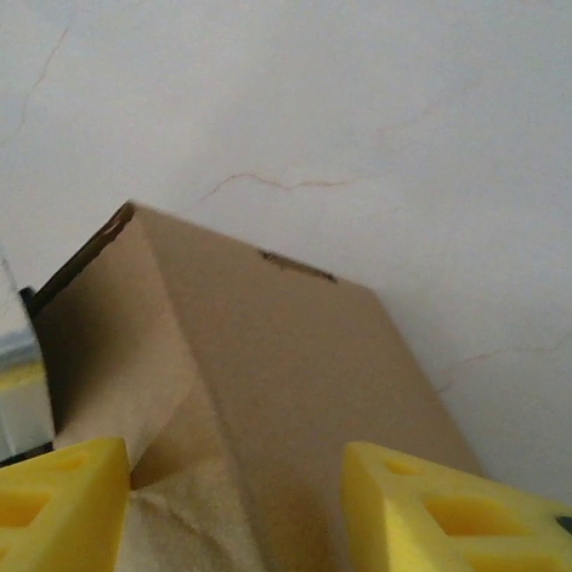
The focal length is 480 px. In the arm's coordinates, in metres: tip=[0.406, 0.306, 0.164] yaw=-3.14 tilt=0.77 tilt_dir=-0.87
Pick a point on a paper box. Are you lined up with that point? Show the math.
Paper box: pixel (267, 354)
Where the gripper would land if it went straight down: (235, 462)
Gap right in the picture ~ -0.004 m
Gap up in the picture ~ 0.021 m
Picture right, in the arm's axes = (cos(yaw), sin(yaw)) = (cos(-3.14), sin(-3.14)) = (-1.000, -0.002)
Picture up, in the arm's axes = (-sin(yaw), cos(yaw)) = (0.002, -1.000)
Move = gap right * picture right + gap up * picture up = -0.004 * (-1.000, -0.002) + 0.021 * (0.002, -1.000) = (0.004, -0.021) m
Goal = tip + move = (0.406, 0.306) + (0.004, -0.021) = (0.410, 0.285) m
Distance to move = sqrt(0.004**2 + (-0.021)**2) = 0.021 m
Lined up (within 0.02 m)? 0.021 >= 0.02, so no
